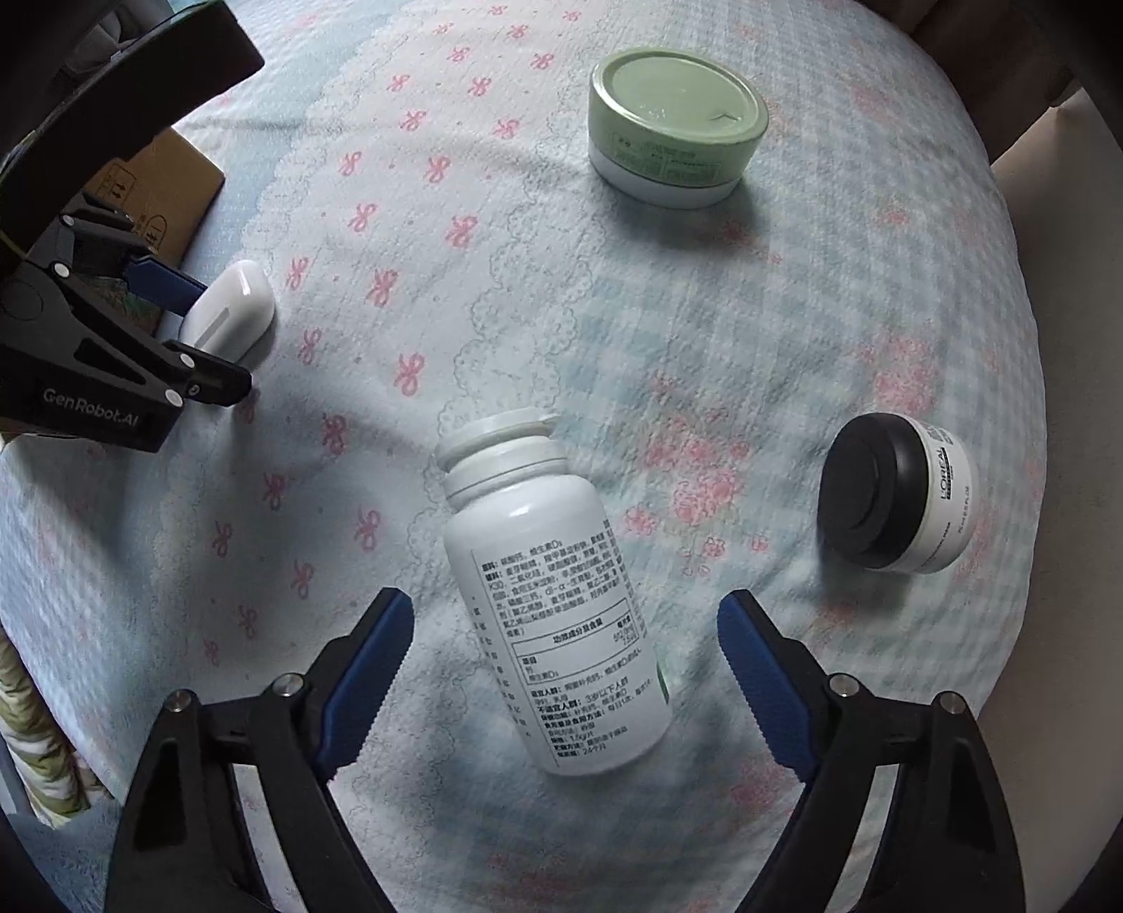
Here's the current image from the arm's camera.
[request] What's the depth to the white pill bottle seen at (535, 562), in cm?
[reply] Roughly 10.2 centimeters.
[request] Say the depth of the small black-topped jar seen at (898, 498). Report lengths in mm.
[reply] Roughly 97 millimeters.
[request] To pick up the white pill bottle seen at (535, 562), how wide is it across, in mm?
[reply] Roughly 43 millimeters.
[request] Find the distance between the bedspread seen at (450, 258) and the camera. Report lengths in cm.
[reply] Roughly 14.2 centimeters.
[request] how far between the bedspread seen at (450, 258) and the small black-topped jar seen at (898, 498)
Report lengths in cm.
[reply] Roughly 17.1 centimeters.
